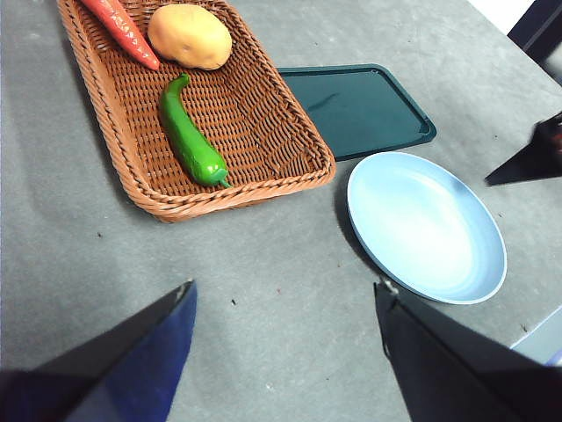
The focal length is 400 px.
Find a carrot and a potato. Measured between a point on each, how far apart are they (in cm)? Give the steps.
Carrot: at (120, 25), depth ≈ 40.4 cm
Potato: at (190, 34), depth ≈ 42.3 cm
Difference in the image plane ≈ 6.6 cm
Depth difference = 42.3 - 40.4 = 1.9 cm
Total distance = √(difference in the image plane² + depth difference²) = √(6.6² + 1.9²) = 6.9 cm
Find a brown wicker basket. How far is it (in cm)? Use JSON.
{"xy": [282, 113], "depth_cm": 42.1}
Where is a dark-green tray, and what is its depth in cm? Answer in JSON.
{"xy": [356, 105], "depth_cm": 56.2}
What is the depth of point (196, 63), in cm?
44.8
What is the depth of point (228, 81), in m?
0.473
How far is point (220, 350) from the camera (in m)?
0.309
